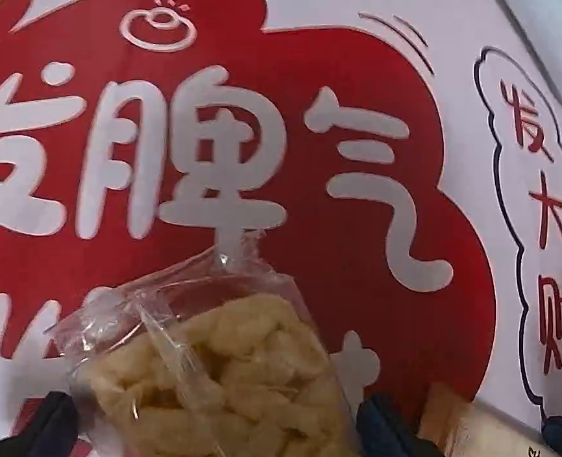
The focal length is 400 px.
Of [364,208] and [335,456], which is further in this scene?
[364,208]

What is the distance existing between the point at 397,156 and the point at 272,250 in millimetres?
69

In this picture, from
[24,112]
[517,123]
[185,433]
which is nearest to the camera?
[185,433]

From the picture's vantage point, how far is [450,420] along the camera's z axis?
121mm

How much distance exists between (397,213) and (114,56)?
12.7 centimetres

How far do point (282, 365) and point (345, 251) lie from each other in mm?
55

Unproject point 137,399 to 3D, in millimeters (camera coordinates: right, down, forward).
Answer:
(-33, 40, 82)

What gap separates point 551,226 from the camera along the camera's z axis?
17.8 cm

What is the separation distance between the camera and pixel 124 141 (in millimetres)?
130

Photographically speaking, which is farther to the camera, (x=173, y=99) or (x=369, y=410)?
(x=173, y=99)

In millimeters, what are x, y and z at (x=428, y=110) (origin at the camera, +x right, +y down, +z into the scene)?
(70, -57, 174)

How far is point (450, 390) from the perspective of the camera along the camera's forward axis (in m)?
0.131

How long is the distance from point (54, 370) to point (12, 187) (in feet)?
0.214

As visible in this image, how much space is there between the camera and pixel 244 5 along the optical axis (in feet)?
0.551

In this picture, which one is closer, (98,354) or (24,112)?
(98,354)

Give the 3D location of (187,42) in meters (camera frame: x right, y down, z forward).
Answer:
(-0.036, -0.079, 0.152)

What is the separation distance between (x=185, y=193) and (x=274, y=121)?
1.79 inches

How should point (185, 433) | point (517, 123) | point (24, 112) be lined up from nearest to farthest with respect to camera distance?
point (185, 433) → point (24, 112) → point (517, 123)

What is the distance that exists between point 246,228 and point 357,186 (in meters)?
0.047

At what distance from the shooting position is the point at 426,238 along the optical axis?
0.491 feet

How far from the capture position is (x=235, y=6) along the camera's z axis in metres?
0.167

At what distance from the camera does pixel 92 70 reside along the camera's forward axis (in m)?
0.137

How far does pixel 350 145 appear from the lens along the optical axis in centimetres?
15.3
